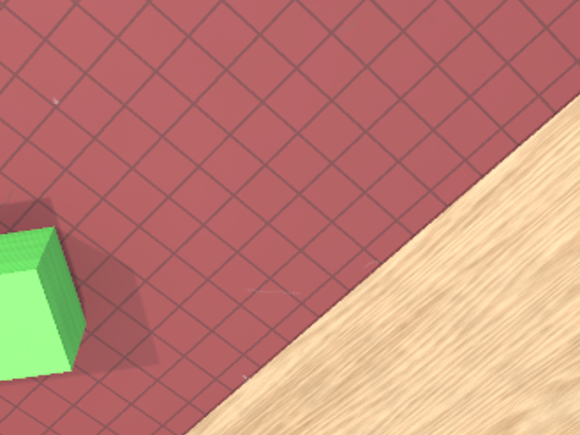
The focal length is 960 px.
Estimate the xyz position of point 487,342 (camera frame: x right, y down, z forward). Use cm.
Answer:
(26.8, 17.0, 130.2)

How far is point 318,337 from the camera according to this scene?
1.296m

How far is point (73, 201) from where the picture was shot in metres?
0.292

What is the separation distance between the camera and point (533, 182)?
1188 mm

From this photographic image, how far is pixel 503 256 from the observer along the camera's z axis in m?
1.238

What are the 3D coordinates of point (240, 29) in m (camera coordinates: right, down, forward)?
(-0.014, -0.052, 0.267)

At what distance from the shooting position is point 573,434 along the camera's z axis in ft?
4.522

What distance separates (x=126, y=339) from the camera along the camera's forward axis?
0.316 m

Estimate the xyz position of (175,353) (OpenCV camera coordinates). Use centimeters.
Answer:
(-3.8, 4.5, 31.8)

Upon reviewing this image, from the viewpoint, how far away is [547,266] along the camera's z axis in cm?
124.5

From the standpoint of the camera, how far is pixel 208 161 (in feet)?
0.937

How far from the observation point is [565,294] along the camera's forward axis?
126.6cm
